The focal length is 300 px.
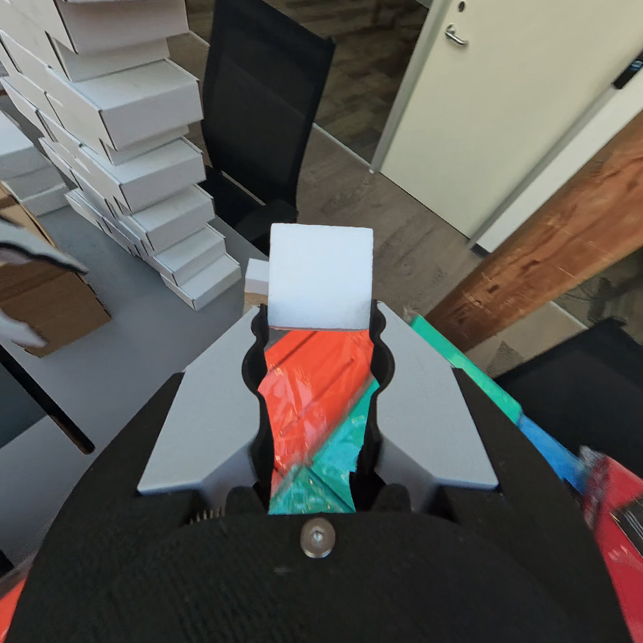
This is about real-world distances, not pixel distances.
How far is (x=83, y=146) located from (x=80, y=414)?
1.587 feet

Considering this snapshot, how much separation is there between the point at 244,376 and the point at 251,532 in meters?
0.05

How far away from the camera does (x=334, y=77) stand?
120.01 inches

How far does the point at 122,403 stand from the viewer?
608mm

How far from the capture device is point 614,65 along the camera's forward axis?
1.38 meters

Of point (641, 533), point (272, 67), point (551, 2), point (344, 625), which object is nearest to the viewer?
point (344, 625)

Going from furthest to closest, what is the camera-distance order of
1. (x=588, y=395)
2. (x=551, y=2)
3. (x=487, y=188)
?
(x=487, y=188), (x=551, y=2), (x=588, y=395)

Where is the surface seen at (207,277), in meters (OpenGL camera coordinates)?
(-0.278, 0.105, -0.730)

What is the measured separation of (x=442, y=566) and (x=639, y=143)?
2.660ft

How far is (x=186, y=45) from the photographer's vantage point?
2697 millimetres

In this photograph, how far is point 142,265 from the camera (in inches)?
30.22

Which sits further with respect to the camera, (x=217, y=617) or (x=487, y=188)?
(x=487, y=188)

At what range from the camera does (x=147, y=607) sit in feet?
0.14

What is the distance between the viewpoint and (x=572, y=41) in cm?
141.8

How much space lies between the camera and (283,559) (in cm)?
4.6

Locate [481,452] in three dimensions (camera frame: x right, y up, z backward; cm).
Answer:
(3.7, -3.0, -6.7)

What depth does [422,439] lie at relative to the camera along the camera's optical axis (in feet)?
0.23

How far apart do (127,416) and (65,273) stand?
29.3cm

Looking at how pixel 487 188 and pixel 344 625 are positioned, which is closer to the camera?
pixel 344 625

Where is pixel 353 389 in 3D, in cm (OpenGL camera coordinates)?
(5.8, -12.4, -52.9)

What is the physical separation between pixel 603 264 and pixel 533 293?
0.517 ft

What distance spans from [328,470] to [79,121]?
0.62 metres

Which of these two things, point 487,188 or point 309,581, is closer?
point 309,581
